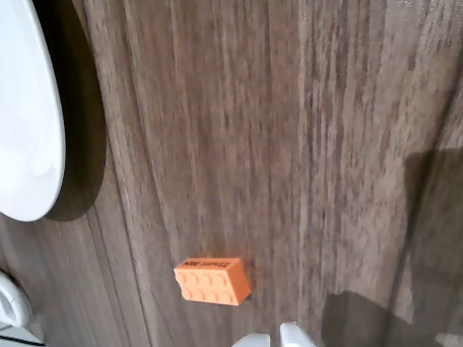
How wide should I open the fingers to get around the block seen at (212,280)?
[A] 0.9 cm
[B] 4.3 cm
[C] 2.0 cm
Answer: [C]
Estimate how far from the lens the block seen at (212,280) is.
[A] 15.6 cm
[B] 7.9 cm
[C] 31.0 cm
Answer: [A]
